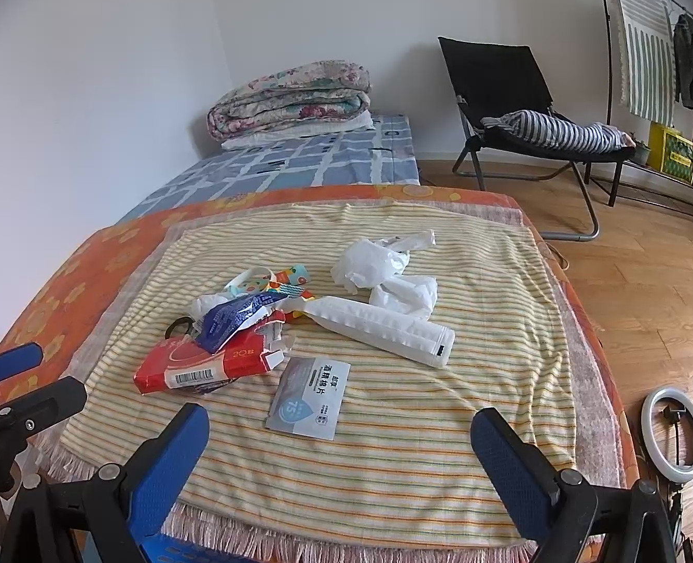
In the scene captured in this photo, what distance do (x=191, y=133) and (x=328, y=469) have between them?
1.571 m

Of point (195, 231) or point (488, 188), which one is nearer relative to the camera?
point (195, 231)

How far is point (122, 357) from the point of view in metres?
0.314

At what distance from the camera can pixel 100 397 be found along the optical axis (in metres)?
0.268

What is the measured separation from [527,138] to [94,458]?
1147 mm

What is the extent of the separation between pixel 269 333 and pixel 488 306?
0.233 meters

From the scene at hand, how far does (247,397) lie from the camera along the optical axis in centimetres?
26.5

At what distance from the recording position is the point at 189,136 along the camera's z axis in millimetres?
1287

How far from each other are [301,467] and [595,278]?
1076 mm

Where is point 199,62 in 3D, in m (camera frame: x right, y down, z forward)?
(-0.755, -1.194, 1.271)

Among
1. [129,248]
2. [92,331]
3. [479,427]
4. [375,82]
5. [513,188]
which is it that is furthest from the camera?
[375,82]

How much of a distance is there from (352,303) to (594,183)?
197.8 cm

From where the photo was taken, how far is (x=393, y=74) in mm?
1500

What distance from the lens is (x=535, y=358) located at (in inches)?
10.60

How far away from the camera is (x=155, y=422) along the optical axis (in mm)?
246

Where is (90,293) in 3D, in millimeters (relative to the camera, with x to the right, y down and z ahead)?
(-507, 8, 485)

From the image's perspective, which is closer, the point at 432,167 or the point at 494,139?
the point at 494,139

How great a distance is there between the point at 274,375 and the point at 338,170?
0.664 metres

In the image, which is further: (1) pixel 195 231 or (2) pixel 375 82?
(2) pixel 375 82

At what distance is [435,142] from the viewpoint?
1.701 m

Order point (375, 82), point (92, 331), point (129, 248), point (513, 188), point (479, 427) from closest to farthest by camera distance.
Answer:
point (479, 427) < point (92, 331) < point (129, 248) < point (513, 188) < point (375, 82)

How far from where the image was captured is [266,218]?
534 mm

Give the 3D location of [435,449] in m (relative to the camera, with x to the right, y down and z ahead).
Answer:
(0.070, 0.126, 0.212)
